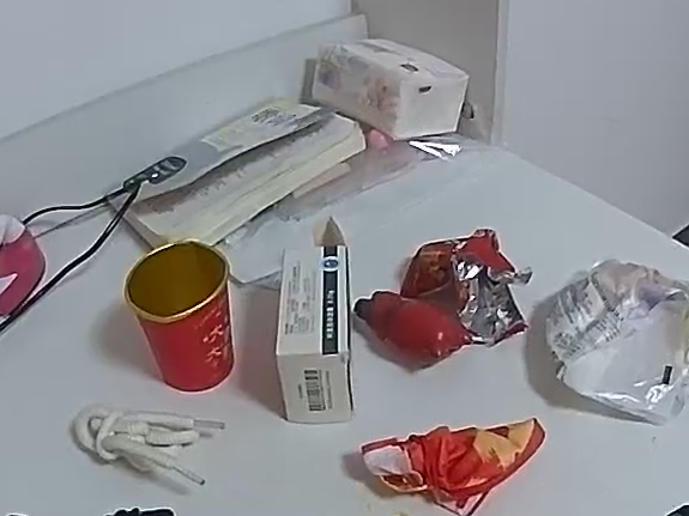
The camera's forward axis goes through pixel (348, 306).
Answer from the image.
Estimate the camera-relative 3D coordinates of the red wrapper. Units: cm. Axes: x right, y down, z forward.
(6.0, 7.2, 39.7)

